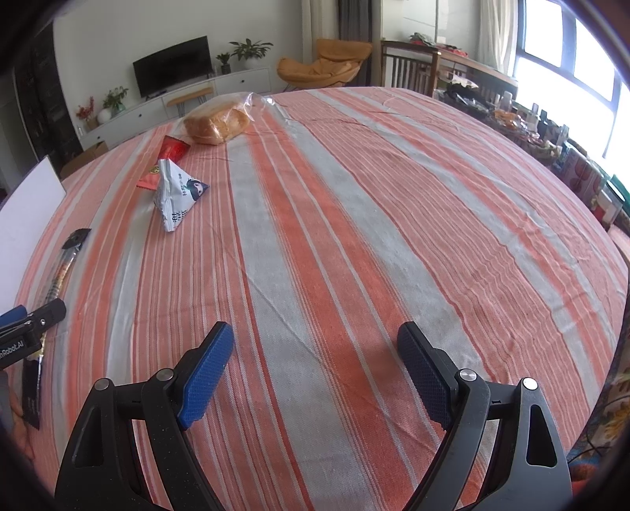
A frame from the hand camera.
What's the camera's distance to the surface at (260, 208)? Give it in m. roughly 0.19 meters
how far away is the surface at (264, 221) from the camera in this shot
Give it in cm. roughly 18 centimeters
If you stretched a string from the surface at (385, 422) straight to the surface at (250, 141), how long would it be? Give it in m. roughly 0.31 meters
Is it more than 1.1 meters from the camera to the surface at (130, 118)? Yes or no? yes
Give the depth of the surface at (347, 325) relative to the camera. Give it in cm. roughly 12 centimeters
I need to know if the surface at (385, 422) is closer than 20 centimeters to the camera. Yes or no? yes
